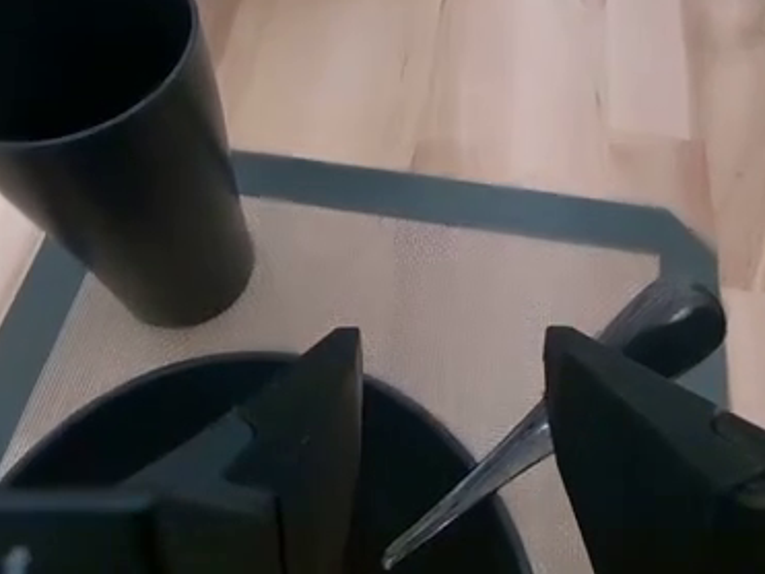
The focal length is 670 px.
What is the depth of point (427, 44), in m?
0.36
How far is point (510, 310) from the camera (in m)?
0.28
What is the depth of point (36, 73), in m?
0.21
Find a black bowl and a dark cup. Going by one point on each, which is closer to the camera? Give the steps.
Black bowl: pixel (467, 572), depth ~ 18.1 cm
Dark cup: pixel (58, 65), depth ~ 21.1 cm
Depths: 18.1 < 21.1
Closer to the camera: black bowl
